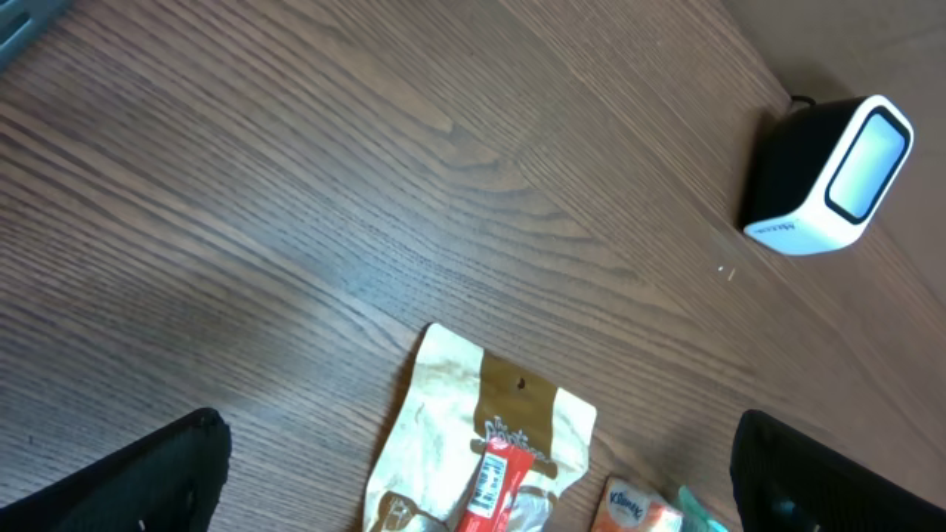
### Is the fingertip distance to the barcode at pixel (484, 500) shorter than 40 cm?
yes

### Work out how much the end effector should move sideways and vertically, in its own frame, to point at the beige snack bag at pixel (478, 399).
It's 0.3 cm to the right and 12.5 cm down in the gripper's frame.

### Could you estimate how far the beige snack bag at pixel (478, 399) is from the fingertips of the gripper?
It's 19.6 cm.

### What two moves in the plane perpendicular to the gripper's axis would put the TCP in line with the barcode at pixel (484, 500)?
To center the barcode at pixel (484, 500) on the tool axis, the gripper moves 0.6 cm to the right and 16.4 cm down.

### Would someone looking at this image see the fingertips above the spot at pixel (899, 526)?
Yes.

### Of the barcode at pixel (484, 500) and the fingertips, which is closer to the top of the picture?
The fingertips are nearer the top of the picture than the barcode at pixel (484, 500).

